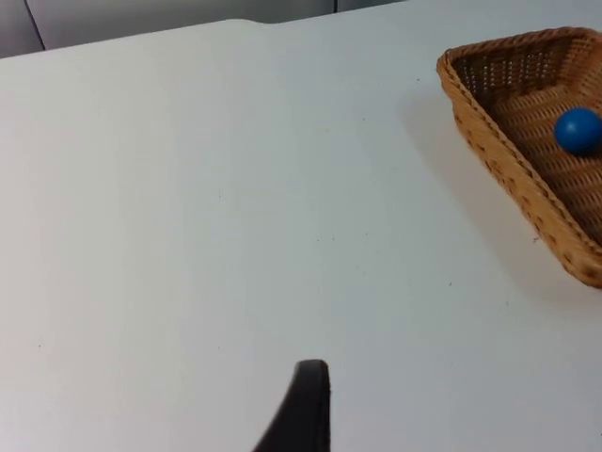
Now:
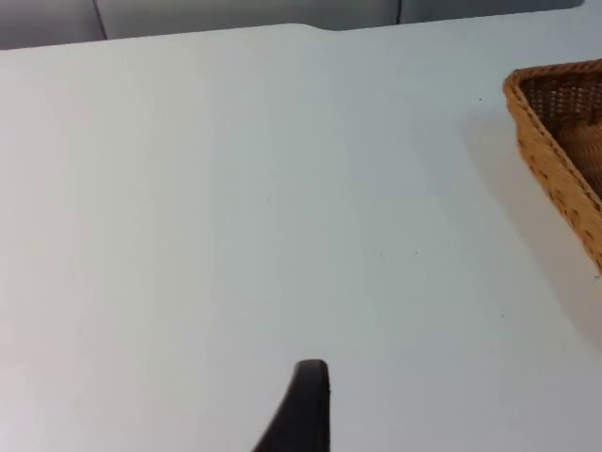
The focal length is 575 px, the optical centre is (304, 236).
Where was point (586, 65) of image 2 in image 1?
[514, 39]
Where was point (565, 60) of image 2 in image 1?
[495, 36]
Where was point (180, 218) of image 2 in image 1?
[135, 221]
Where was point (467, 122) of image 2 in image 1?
[406, 104]
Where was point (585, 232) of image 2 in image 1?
[522, 198]
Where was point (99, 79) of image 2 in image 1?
[40, 90]
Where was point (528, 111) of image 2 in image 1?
[461, 88]
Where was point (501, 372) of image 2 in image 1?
[454, 336]
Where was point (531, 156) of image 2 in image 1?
[468, 131]
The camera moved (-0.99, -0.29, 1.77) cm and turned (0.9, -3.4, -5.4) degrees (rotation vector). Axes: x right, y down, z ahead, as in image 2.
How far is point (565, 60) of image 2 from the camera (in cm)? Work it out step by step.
In image 1: (495, 36)
Lens distortion: small
With the camera's turn undone = (495, 36) rotated by (-0.9, 3.4, 5.4) degrees = (551, 62)
Disparity in x = 551 - 565 = -14 px
Pixels from centre = 551 - 304 = 247 px
Depth = (focal length · move right - pixels from centre · move ahead) / disparity = (575 · (-0.99) - 247 · 1.77) / (-14) = (-569.25 - 437.19) / (-14) = -1006.44 / (-14) = 71.9 cm
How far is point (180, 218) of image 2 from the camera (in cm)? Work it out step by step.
In image 1: (135, 221)
Lens distortion: small
With the camera's turn undone = (135, 221) rotated by (-0.9, 3.4, 5.4) degrees = (173, 216)
Disparity in x = 173 - 180 = -7 px, too small to triangulate
Estimated depth ≈ 53.8 cm
